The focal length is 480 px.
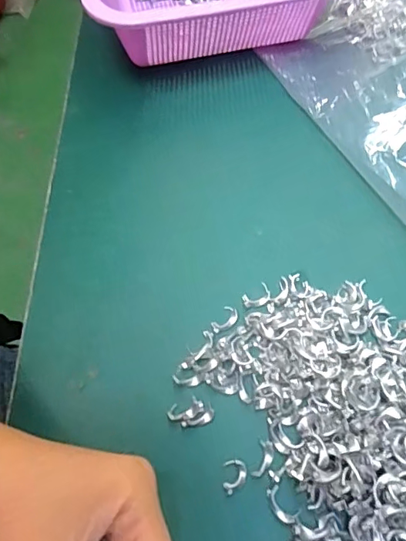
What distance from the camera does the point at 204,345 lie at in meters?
0.313

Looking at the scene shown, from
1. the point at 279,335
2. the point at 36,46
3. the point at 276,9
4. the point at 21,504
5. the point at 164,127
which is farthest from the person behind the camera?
the point at 36,46

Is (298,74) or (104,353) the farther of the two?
(298,74)

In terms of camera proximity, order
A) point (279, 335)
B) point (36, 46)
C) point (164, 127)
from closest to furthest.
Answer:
point (279, 335)
point (164, 127)
point (36, 46)

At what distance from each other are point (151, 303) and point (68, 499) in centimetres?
14.3

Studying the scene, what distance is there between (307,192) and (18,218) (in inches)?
39.26

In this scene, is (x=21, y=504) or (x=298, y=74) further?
(x=298, y=74)

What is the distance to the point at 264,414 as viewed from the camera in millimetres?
299

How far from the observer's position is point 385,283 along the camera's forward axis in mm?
335

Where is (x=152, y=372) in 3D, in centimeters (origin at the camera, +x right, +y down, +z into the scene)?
(-3.1, 5.9, 30.9)

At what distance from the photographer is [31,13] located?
134.0 centimetres

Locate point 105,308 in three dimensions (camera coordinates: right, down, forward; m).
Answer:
(-0.064, 0.022, 0.325)

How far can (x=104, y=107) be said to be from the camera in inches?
15.28

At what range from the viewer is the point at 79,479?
206 mm

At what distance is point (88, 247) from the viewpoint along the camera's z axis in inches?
13.42

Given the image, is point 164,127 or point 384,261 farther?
point 164,127

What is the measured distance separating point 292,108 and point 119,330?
21.9 cm

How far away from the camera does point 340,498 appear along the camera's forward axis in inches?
10.82

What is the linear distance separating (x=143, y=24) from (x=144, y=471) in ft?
0.899

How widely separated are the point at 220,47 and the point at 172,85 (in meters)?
0.053

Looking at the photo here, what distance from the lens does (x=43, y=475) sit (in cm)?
20.5

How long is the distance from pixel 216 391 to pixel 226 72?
0.260 meters

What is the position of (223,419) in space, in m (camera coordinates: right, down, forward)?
(0.012, 0.083, 0.299)
